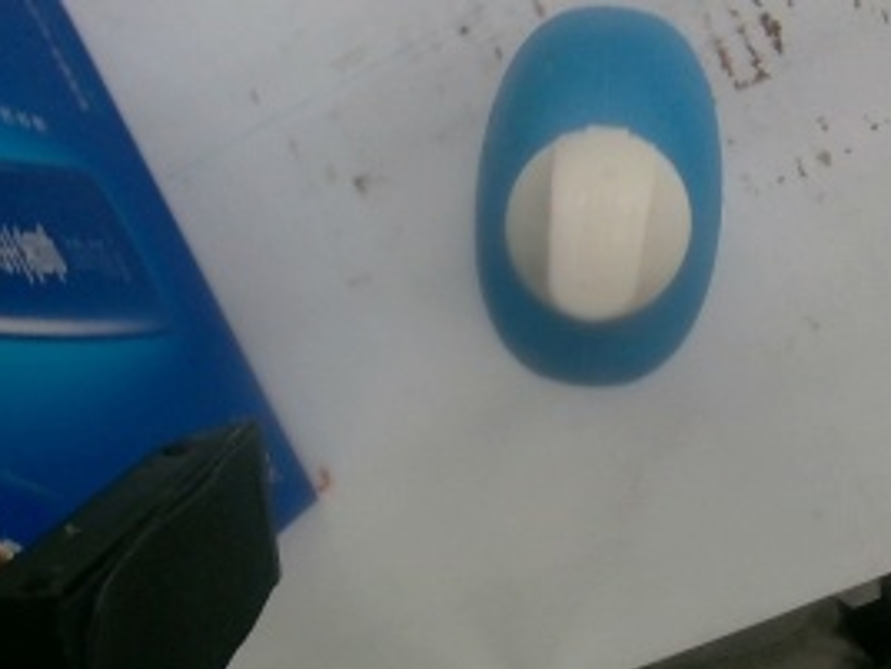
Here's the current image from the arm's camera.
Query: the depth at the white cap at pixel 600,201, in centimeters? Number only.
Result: 11.9
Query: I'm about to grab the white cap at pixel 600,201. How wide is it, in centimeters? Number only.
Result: 3.2
